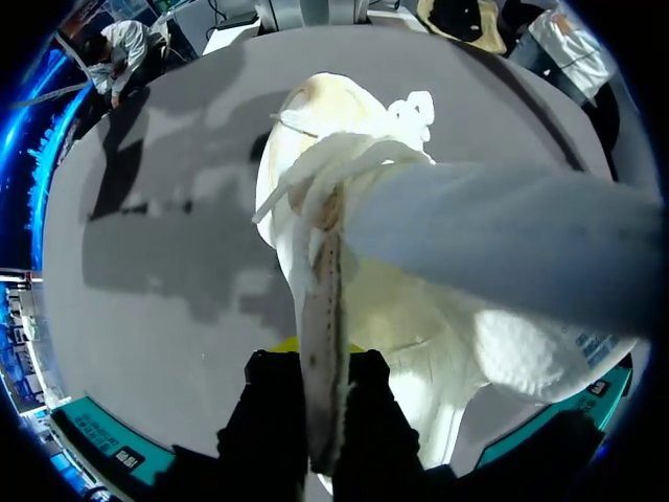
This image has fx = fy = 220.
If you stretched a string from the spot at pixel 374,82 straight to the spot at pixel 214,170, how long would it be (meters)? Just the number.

0.189

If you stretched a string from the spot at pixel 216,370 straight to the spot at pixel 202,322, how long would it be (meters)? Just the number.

0.048

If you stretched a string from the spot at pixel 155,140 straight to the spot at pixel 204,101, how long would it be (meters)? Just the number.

0.080

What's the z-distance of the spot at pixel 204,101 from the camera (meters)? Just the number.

0.190

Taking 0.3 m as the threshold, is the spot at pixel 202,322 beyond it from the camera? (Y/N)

N

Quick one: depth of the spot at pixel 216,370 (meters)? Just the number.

0.167

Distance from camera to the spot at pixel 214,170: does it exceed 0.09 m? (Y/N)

Y

